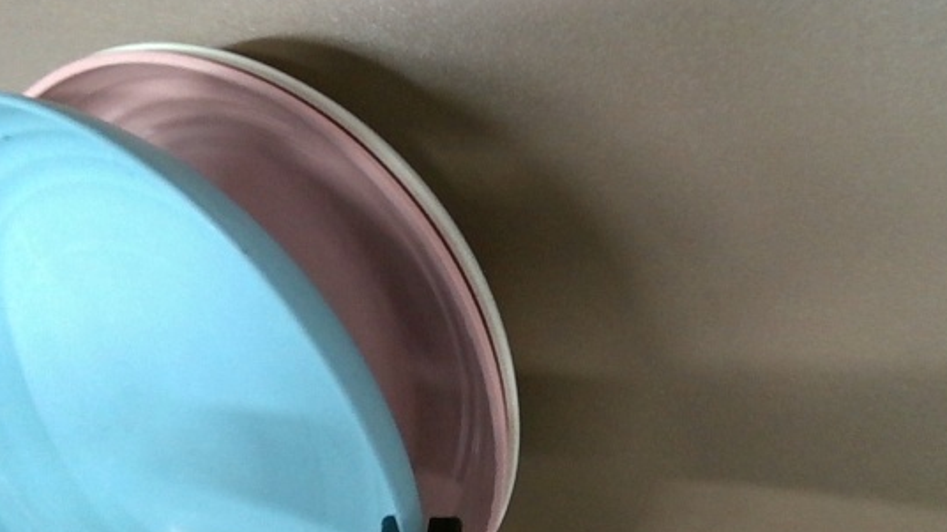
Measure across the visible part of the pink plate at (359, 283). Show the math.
Physical span ~ 16.1 cm
Opposite edges: (140, 44), (516, 460)
Span in pixels = sqrt((516 - 140)**2 + (460 - 44)**2) = 561 px
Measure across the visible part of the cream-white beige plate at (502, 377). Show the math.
Physical span ~ 16.1 cm
Opposite edges: (140, 45), (517, 459)
Span in pixels = sqrt((517 - 140)**2 + (459 - 45)**2) = 560 px
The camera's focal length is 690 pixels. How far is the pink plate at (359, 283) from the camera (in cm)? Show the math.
Depth = focal length * physical span / span in pixels = 690 * 16.1 / 561 = 19.8 cm
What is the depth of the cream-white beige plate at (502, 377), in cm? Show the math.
Depth = focal length * physical span / span in pixels = 690 * 16.1 / 560 = 19.8 cm
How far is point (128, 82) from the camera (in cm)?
19.3
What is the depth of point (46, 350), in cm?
21.0
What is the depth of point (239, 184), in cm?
19.8
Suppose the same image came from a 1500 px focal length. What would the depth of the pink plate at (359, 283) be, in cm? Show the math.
Depth = focal length * physical span / span in pixels = 1500 * 16.1 / 561 = 43.0 cm
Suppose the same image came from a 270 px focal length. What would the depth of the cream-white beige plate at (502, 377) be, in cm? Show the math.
Depth = focal length * physical span / span in pixels = 270 * 16.1 / 560 = 7.8 cm
